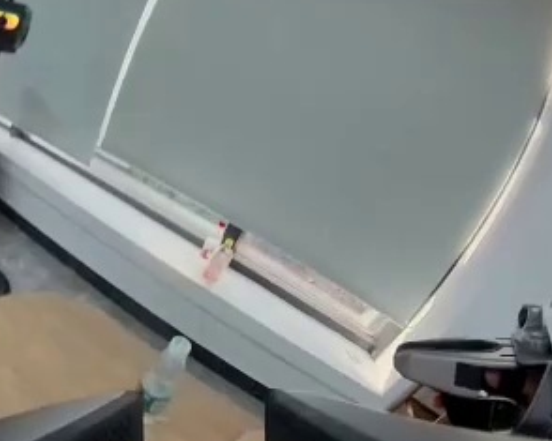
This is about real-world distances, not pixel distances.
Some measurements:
[INFO] dist point column 194, row 100 to point column 81, row 194: 0.80 m.
[INFO] point column 404, row 177 depth: 1.22 m.
[INFO] point column 256, row 306 depth from viewpoint: 1.27 m.
[INFO] point column 340, row 244 distance from viewpoint: 1.31 m.
[INFO] distance camera to point column 410, row 241: 1.26 m.
